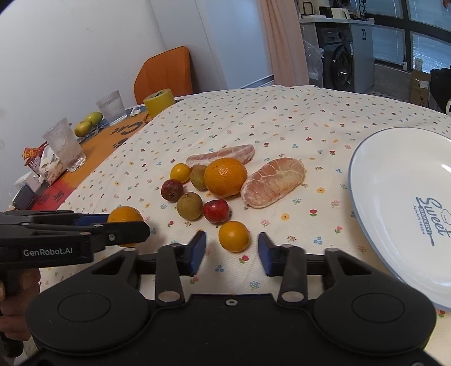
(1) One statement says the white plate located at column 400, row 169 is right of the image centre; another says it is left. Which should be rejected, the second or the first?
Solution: the second
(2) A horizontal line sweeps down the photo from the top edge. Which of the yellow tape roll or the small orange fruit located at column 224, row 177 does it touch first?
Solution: the yellow tape roll
